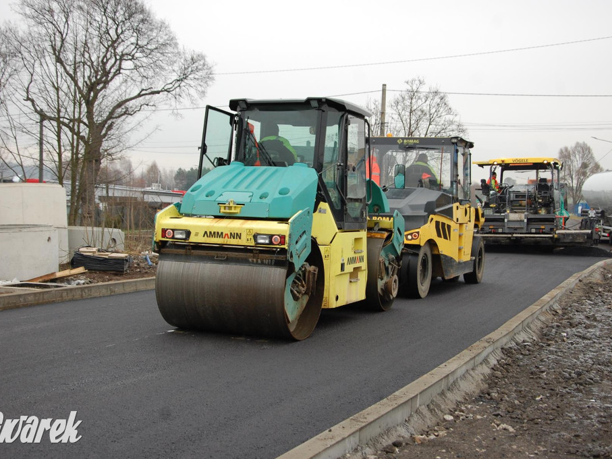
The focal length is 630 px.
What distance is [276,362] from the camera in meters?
5.89

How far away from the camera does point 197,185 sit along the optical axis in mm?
6916

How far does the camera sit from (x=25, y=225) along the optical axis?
11636 millimetres

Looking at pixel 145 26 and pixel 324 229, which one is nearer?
pixel 324 229

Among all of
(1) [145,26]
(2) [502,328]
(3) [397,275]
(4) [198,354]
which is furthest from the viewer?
(1) [145,26]

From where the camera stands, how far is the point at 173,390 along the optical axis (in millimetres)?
4924

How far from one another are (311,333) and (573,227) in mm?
16400

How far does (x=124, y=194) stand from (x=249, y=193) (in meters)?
16.0

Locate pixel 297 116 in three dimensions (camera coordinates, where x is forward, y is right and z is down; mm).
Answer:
(7504, -104, -1350)

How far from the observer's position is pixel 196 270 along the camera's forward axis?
6457mm

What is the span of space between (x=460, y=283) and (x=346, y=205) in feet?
21.1

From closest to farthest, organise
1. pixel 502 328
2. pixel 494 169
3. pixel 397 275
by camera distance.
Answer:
pixel 502 328 < pixel 397 275 < pixel 494 169

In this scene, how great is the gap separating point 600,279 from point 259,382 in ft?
39.1

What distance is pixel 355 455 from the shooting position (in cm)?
382

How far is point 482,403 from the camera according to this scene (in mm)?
5156

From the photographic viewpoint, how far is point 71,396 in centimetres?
468

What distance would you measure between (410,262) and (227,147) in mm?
4028

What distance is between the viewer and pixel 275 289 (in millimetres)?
6152

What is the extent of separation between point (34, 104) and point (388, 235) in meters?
14.5

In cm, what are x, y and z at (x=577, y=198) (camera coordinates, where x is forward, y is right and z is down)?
(7647, 3341, -386)

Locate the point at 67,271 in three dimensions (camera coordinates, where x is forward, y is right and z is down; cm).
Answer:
(1135, -428, 74)

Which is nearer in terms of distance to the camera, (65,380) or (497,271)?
(65,380)

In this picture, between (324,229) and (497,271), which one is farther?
(497,271)
